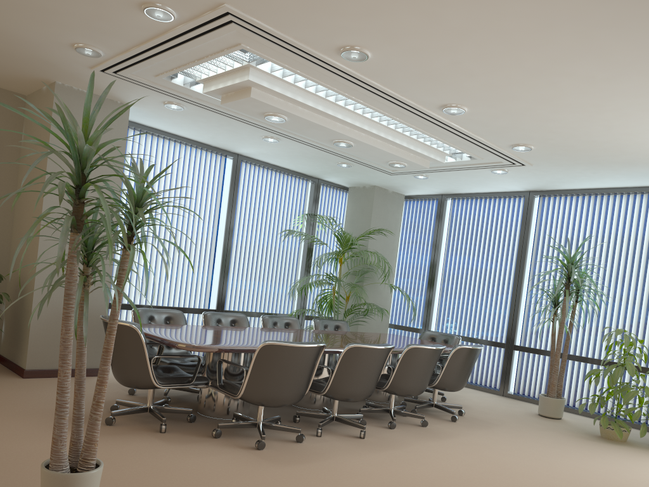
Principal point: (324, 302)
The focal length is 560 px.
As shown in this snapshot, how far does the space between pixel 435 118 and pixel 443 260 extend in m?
4.23

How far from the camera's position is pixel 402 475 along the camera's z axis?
411 cm

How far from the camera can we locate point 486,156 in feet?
21.6

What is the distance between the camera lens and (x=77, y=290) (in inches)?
89.5

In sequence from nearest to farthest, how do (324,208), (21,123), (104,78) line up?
(104,78) < (21,123) < (324,208)

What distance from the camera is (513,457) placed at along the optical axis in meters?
4.97

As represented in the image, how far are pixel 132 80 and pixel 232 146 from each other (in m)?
2.39

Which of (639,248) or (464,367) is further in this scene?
(639,248)

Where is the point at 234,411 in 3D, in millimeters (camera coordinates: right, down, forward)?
(-821, 996, 5117)

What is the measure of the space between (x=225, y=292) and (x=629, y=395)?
529cm

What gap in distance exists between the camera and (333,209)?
382 inches

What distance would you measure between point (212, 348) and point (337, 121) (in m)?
2.65

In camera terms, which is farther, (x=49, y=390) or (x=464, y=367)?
(x=464, y=367)

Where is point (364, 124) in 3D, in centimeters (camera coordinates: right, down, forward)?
(41, -181, 567)

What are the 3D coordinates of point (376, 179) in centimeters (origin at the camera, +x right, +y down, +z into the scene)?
(81, -191, 864)

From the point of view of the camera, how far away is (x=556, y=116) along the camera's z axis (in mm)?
4949

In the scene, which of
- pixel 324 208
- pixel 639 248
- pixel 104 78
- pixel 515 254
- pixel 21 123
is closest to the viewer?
pixel 104 78

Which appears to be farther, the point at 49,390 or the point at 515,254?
the point at 515,254

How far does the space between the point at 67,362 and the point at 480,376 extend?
289 inches

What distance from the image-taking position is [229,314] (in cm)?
661

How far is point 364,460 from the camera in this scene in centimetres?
437

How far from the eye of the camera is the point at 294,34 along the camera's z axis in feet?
12.9

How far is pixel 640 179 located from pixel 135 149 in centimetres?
624
